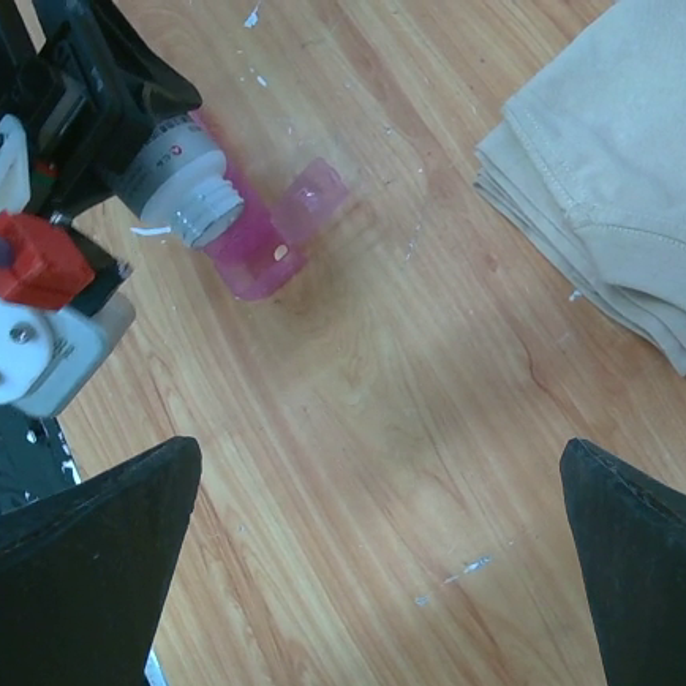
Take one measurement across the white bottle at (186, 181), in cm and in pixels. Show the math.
Physical size ≈ 4.8 cm
Edges: (145, 224), (218, 150)
Apparent size = √((218 - 145)² + (224 - 150)²) = 104 px
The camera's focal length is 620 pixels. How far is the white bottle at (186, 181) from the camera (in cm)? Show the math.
Depth = focal length · physical size / apparent size = 620 · 4.8 / 104 = 28.6 cm
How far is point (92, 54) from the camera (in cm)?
18.9
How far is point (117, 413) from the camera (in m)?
0.352
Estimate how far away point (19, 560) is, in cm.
8.2
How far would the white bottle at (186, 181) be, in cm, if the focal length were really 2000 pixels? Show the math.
Depth = focal length · physical size / apparent size = 2000 · 4.8 / 104 = 92.3 cm
